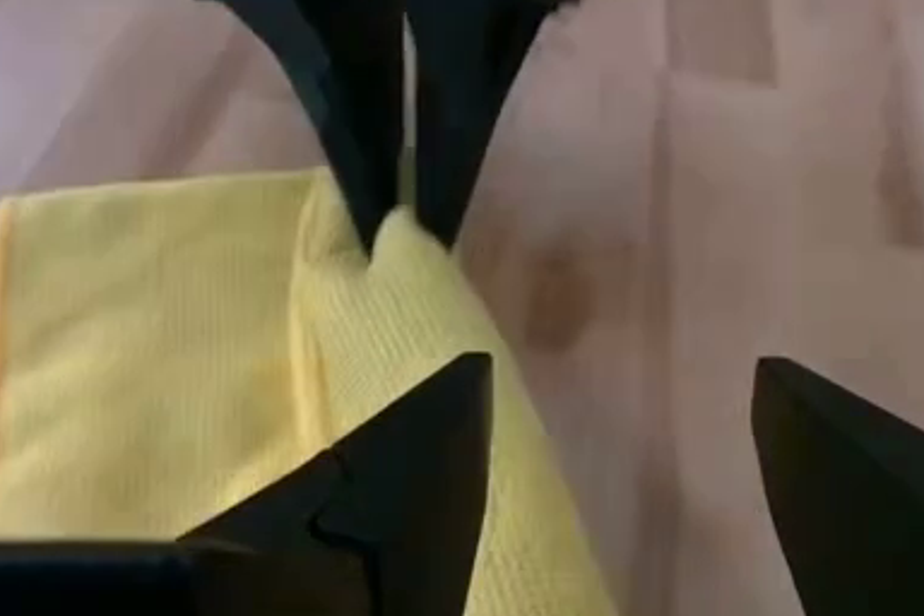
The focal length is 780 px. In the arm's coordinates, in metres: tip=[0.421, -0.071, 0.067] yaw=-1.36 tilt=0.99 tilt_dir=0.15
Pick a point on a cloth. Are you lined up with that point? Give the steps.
Cloth: at (205, 338)
Going straight down, the gripper lands at: (590, 531)
Offset right in the picture ≈ -0.092 m
Offset up in the picture ≈ 0.048 m
Picture right, in the arm's axes = (cos(yaw), sin(yaw)) = (cos(-1.36), sin(-1.36)) = (0.209, -0.978)
Picture up, in the arm's axes = (-sin(yaw), cos(yaw)) = (0.978, 0.209)
Move = offset right × picture right + offset up × picture up = -0.092 × (0.209, -0.978) + 0.048 × (0.978, 0.209) = (0.028, 0.100) m
Target = tip + move = (0.421, -0.071) + (0.028, 0.100) = (0.449, 0.029) m
Distance to move = √(0.028² + 0.100²) = 0.104 m
Lined up (within 0.02 m)? 0.104 ≥ 0.02, so no
